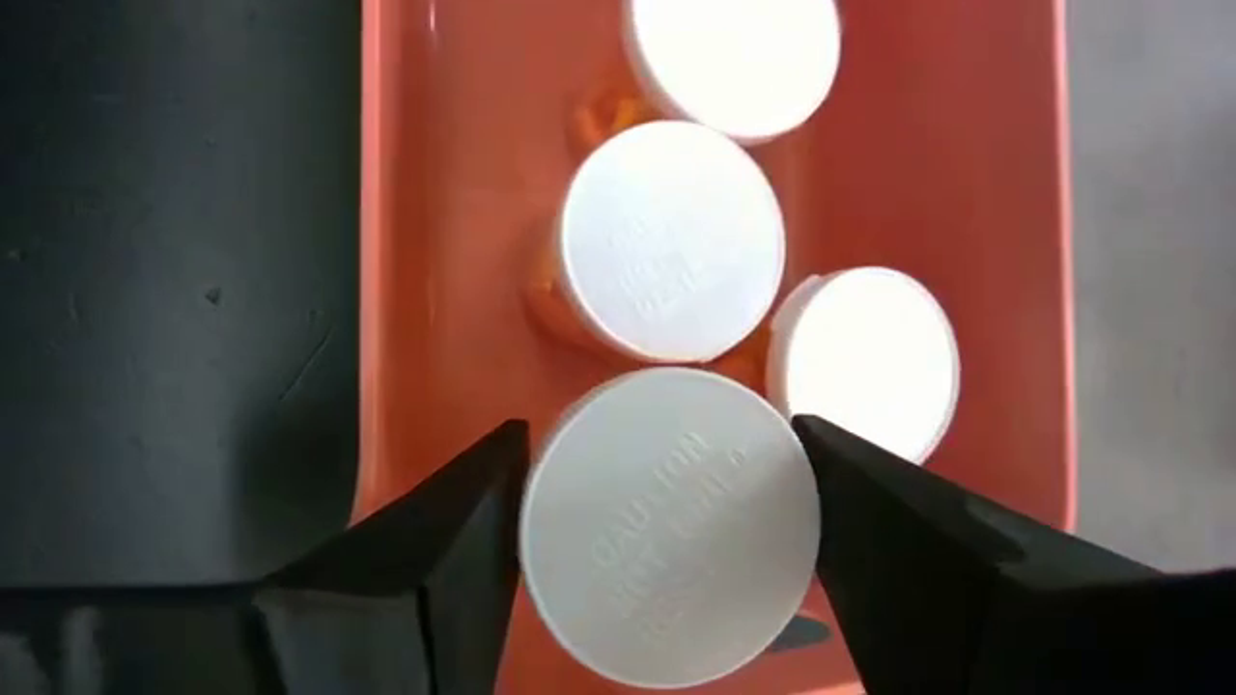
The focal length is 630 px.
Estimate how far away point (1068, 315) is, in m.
0.132
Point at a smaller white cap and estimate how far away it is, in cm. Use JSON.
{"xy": [671, 240], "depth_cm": 11.7}
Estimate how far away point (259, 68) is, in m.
0.157
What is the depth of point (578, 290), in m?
0.112
